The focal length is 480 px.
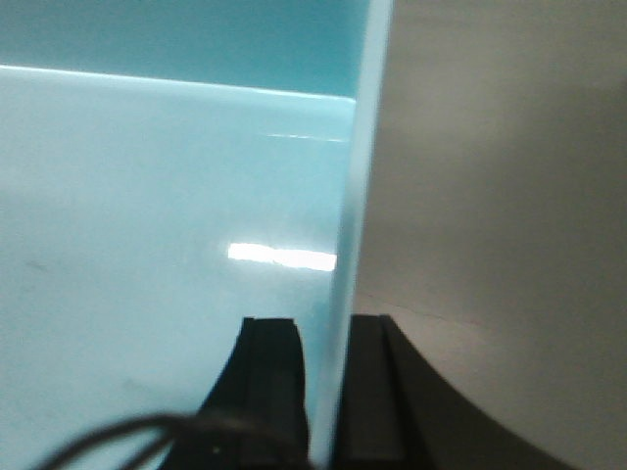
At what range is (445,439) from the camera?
6.8cm

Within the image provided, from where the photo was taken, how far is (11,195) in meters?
0.217

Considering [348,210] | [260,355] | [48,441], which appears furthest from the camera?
[48,441]

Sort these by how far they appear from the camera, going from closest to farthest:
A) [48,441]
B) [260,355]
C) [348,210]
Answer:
[260,355]
[348,210]
[48,441]

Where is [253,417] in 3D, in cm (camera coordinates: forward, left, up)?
(7.8, 1.0, -3.2)

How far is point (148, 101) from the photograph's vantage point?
21.5cm

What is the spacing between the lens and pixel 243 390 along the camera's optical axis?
8.4 cm

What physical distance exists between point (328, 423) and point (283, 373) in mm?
13

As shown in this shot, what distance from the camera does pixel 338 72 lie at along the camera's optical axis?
191 millimetres

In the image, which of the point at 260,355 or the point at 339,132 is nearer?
the point at 260,355

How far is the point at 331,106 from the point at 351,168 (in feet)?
0.110

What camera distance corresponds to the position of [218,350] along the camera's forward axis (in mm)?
198

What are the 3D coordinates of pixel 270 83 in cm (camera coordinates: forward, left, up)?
(20.5, 1.8, 5.7)

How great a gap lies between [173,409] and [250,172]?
4.10 inches

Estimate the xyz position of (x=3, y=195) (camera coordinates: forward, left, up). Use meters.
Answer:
(0.220, 0.140, 0.011)

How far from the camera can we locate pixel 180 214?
0.211 metres

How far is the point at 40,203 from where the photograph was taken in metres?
0.216

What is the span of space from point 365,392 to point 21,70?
0.217m

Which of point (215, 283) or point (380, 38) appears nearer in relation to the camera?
point (380, 38)

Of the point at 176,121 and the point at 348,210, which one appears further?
the point at 176,121

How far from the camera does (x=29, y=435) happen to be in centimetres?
19.4

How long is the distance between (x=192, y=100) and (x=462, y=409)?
0.177 m
